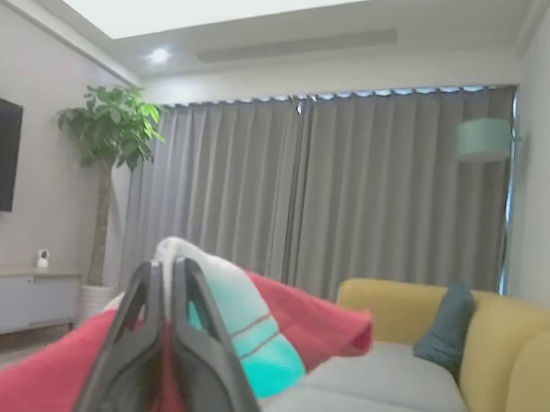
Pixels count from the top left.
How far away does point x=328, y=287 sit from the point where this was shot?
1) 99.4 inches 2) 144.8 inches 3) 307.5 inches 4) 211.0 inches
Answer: 2) 144.8 inches
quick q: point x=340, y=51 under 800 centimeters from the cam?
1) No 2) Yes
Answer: 2) Yes
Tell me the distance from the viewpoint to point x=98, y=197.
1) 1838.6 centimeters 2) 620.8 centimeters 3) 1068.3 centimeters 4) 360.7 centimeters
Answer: 4) 360.7 centimeters
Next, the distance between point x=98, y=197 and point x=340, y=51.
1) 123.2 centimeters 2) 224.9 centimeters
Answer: 2) 224.9 centimeters
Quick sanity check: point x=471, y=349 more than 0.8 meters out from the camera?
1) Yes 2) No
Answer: 1) Yes
